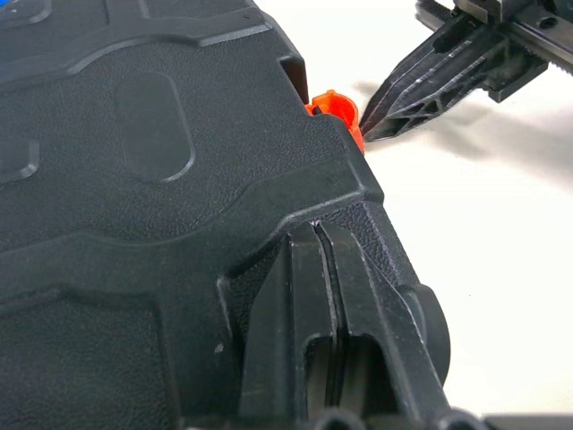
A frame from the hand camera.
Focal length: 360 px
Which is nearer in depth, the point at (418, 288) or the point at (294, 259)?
It's the point at (294, 259).
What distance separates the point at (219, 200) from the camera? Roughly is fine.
I'd say 11 cm.
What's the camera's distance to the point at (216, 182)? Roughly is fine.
Depth: 12 cm.
